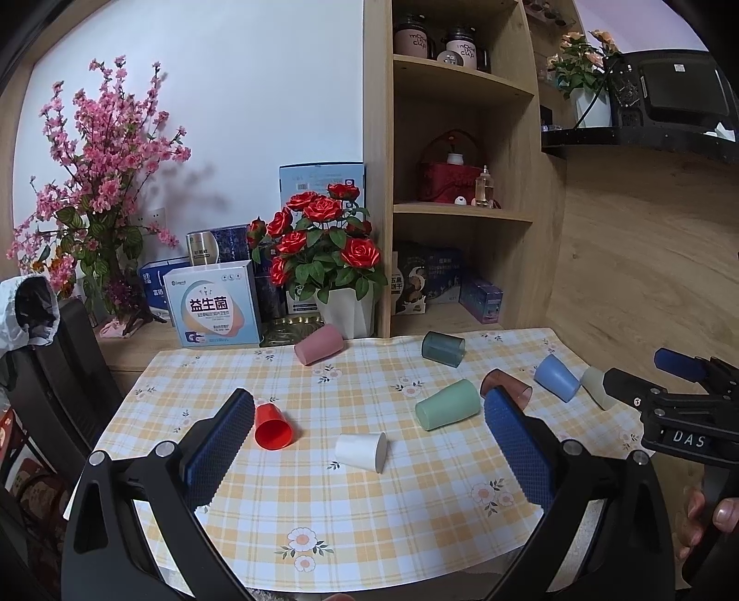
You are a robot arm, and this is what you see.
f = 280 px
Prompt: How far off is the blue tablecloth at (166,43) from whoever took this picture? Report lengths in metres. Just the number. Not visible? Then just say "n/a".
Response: n/a

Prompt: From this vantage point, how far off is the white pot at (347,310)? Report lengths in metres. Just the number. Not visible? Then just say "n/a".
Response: 0.70

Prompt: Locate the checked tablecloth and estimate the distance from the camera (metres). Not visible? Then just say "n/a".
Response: (370,499), 0.34 m

